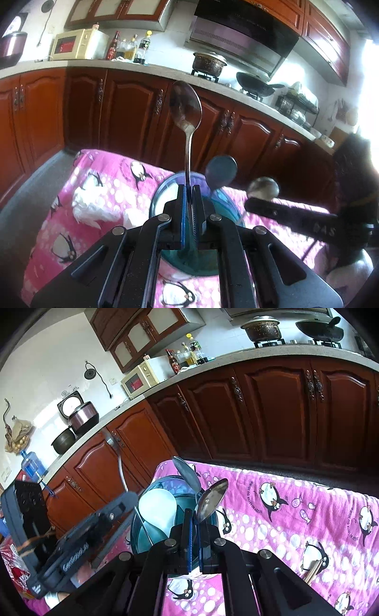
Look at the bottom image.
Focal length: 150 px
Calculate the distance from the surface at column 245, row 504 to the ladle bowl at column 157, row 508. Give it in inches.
approx 5.9 inches
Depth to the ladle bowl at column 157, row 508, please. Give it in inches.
I'd estimate 7.9 inches.
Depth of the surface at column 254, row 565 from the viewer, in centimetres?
Its depth is about 6.4 centimetres.
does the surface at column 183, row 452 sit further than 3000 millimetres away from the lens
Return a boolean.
False
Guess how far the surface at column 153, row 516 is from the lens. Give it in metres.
0.200 metres or so.
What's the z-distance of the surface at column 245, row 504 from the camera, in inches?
Depth: 9.6 inches.
